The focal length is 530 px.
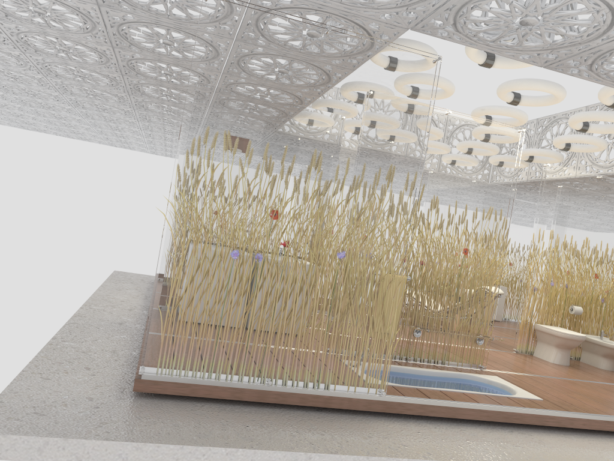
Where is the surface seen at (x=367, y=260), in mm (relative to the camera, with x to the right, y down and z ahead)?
(445, 219, 3926)

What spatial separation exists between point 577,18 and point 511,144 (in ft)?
4.80

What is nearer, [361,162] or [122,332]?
[361,162]

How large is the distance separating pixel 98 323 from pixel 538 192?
9.17 metres

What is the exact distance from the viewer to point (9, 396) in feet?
10.6

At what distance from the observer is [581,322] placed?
7426 millimetres

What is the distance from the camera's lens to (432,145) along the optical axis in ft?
17.7

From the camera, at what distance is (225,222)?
3656 mm

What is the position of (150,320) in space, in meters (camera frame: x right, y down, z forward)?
(-1.05, 0.60, 3.55)

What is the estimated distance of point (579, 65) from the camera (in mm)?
4230

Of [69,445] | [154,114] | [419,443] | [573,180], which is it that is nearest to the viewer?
[69,445]

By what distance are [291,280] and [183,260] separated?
2.52 ft

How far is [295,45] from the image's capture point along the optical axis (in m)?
3.74

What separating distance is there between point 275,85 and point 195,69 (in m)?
0.55

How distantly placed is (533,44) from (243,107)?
7.33 feet

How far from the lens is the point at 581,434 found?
4.48 meters

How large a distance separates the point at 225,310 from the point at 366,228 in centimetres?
118

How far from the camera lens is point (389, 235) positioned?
3964mm

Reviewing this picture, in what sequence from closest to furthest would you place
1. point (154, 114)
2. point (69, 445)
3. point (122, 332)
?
point (69, 445) < point (122, 332) < point (154, 114)

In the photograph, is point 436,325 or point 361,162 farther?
point 436,325

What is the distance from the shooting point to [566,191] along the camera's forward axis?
7.29 meters

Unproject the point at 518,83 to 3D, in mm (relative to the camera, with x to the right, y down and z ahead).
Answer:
(2227, -1545, 5602)
